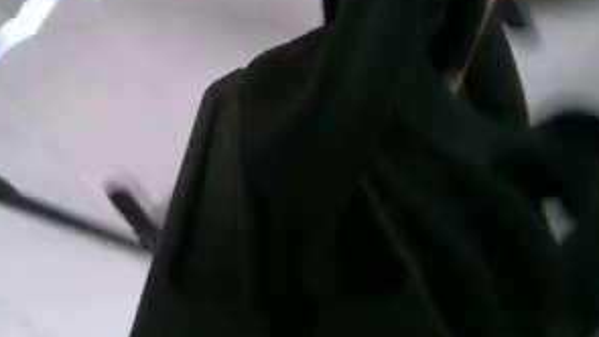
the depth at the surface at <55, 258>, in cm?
129.3 centimetres.

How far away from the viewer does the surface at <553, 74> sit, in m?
1.156 metres.

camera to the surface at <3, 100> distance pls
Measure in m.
1.462 metres.

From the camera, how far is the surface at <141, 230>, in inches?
48.4 inches.

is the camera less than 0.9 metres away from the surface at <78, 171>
No.

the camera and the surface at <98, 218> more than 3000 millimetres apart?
No.

